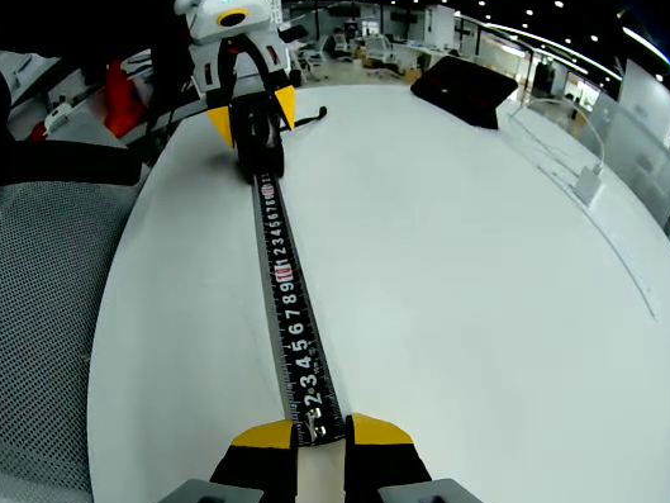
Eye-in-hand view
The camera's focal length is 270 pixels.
Operator: From the viewpoint of this shot, is pixel column 105, row 248 under 9.6 cm away? Return a boolean.
Robot: False
Operator: From the viewpoint of this shot, is pixel column 231, row 289 under 40 cm away? Return a boolean.
Robot: True
Operator: From the viewpoint of this shot, is pixel column 361, row 122 under 30 cm away? Return a boolean.
Robot: False
Operator: From the viewpoint of this shot, is pixel column 307, row 136 under 20 cm away? Return a boolean.
Robot: False
Operator: From the viewpoint of this shot, is pixel column 189, row 328 under 8.5 cm away? Return a boolean.
Robot: False
Operator: From the viewpoint of this shot, is pixel column 517, row 305 under 30 cm away? Return a boolean.
Robot: True
Operator: What is the depth value of pixel column 385, row 321? Reply in plain English.
Robot: 15.8 cm, roughly.
Operator: I need the actual distance from pixel column 385, row 321 to pixel column 361, row 122, not the on-screen one. Reply in plain English.
Robot: About 31.8 cm, straight-line.
